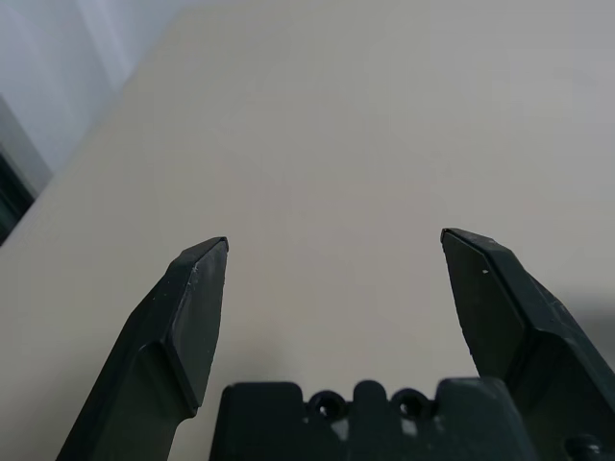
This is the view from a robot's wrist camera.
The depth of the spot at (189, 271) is 93 millimeters.
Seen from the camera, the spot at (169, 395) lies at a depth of 82 millimeters.
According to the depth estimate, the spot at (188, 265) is 95 millimeters from the camera.
